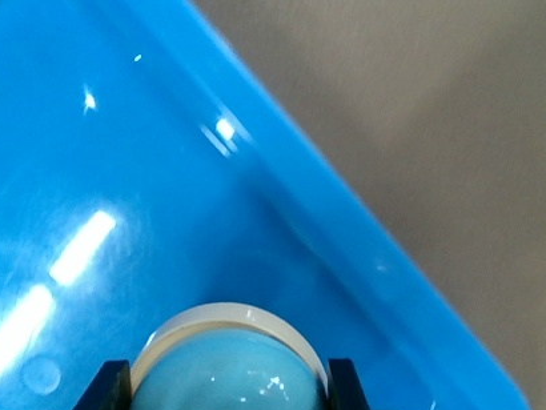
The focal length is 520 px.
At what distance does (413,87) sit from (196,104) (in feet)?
0.24

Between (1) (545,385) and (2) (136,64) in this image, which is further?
(1) (545,385)

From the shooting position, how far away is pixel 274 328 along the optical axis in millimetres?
153

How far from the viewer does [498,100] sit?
177 mm

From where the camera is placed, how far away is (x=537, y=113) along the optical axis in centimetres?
17.8

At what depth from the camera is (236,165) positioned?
0.590 ft

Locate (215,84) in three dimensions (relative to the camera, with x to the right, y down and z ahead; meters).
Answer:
(-0.017, -0.034, 0.146)

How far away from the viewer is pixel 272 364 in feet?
0.45

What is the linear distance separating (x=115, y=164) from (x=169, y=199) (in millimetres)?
23

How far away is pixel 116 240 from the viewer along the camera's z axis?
186 mm

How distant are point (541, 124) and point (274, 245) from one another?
101 millimetres

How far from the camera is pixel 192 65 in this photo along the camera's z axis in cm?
14.5

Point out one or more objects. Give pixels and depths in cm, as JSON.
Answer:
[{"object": "blue bell", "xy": [228, 397], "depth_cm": 13.2}]

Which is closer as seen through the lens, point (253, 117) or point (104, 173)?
point (253, 117)

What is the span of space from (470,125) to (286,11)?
7.5cm

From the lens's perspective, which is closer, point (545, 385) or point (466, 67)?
point (466, 67)

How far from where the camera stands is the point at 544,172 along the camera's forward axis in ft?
0.59

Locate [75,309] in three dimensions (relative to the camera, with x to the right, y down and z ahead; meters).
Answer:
(-0.074, 0.039, 0.192)
